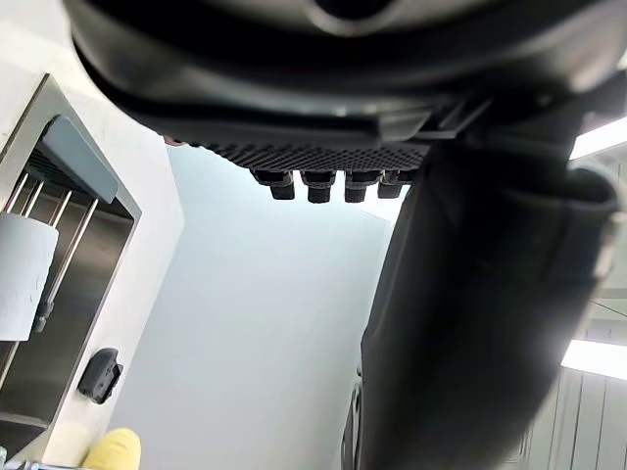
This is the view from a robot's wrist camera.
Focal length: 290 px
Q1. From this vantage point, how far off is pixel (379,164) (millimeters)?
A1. Somewhere near 77 mm.

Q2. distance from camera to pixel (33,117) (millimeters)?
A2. It's roughly 198 mm from the lens.

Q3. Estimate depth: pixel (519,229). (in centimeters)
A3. That's 4.5 cm.

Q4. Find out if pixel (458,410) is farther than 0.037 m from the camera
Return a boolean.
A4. true

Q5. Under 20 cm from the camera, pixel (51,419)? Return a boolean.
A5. false

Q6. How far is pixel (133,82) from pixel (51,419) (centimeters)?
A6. 62.3 cm or so.

